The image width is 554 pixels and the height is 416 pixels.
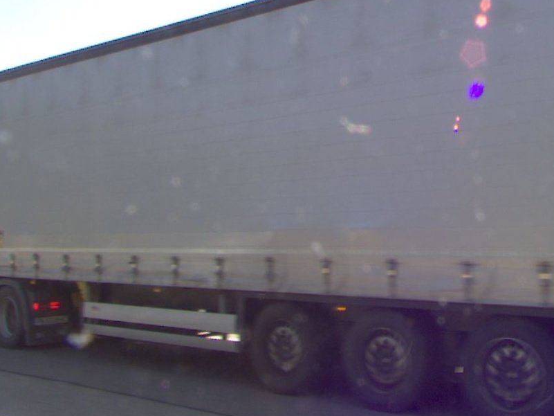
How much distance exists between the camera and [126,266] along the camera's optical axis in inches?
353

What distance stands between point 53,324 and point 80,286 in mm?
889

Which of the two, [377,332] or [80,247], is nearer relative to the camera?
[377,332]

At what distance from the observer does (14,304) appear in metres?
11.2

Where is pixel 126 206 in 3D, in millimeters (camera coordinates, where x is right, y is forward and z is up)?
(-1808, 9079, 7)

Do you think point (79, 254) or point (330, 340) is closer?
point (330, 340)

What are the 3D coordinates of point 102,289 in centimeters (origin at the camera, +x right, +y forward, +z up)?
(-233, 1004, -109)

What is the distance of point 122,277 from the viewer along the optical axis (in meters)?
9.02

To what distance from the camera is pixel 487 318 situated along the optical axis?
578 cm

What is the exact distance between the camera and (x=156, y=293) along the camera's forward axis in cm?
956

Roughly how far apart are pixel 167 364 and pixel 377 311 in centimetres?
363

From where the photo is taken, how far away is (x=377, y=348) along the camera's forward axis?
6172 mm

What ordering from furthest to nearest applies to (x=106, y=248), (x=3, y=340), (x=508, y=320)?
(x=3, y=340), (x=106, y=248), (x=508, y=320)

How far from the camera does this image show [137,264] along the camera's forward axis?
8.83m

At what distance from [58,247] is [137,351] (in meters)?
1.86

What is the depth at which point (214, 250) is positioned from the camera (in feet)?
25.6

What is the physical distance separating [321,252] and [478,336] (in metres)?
1.71

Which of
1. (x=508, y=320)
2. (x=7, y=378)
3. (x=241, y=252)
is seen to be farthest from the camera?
(x=7, y=378)

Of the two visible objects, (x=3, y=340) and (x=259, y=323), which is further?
(x=3, y=340)

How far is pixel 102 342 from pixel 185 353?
197cm

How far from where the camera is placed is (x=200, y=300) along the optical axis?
8.93m

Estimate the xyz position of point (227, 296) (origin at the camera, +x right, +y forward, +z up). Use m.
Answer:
(-0.56, 8.56, -1.04)

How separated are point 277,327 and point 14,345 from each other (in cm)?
531
